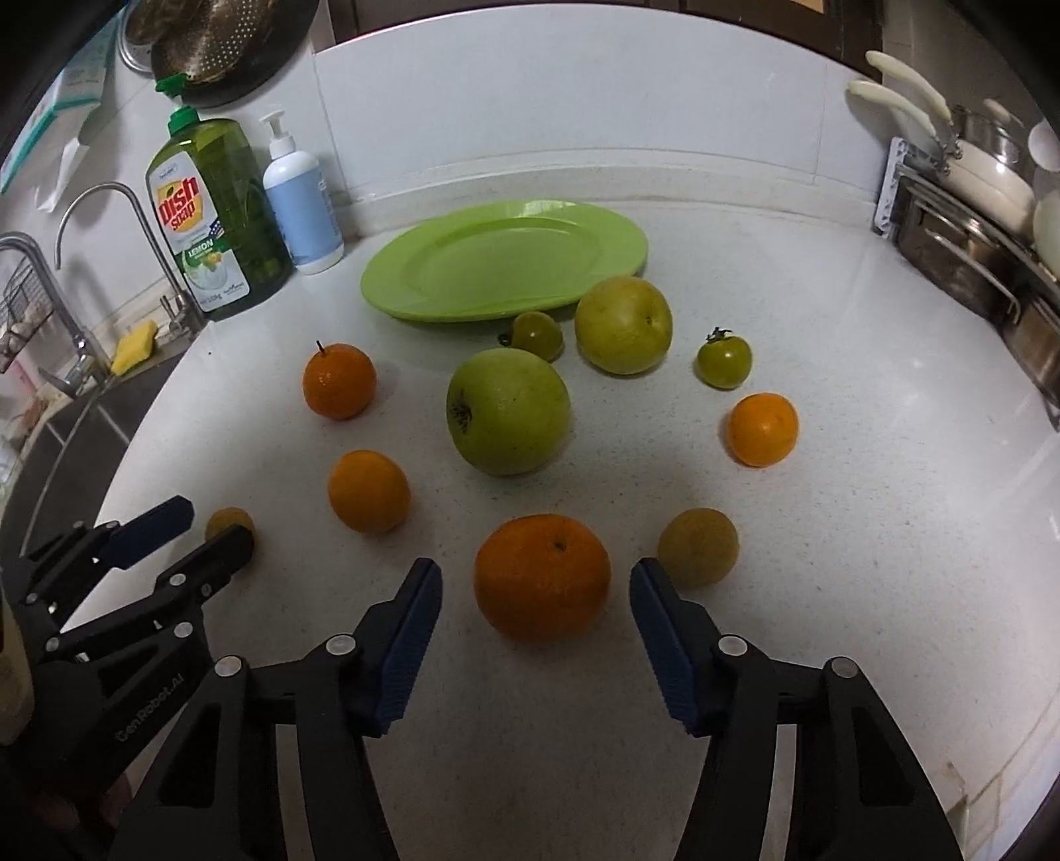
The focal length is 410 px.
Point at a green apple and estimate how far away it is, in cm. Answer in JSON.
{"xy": [507, 421], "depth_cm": 14.4}
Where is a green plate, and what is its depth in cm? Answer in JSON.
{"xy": [504, 262], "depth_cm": 29.2}
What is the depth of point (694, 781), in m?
0.093
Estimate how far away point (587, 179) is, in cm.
37.3
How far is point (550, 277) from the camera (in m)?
0.267
